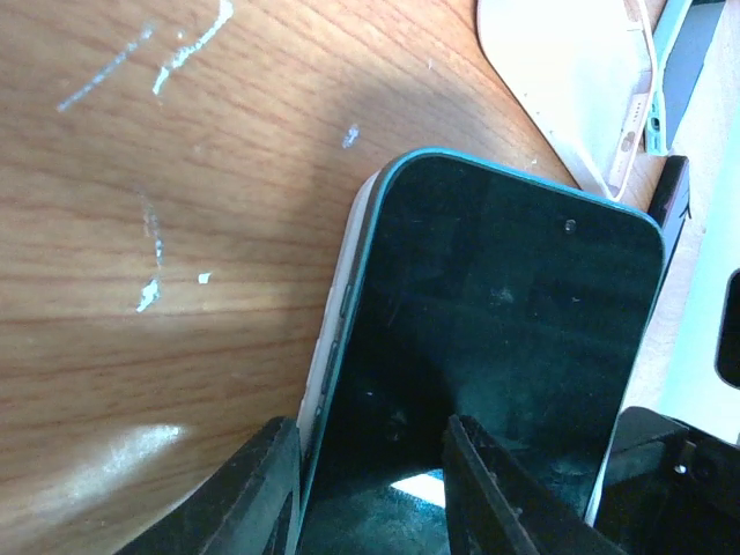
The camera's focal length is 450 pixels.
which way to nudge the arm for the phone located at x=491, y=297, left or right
right
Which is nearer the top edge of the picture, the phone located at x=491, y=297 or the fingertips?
the phone located at x=491, y=297
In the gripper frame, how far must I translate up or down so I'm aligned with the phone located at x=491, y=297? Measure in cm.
3 up
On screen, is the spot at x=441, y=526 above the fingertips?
no
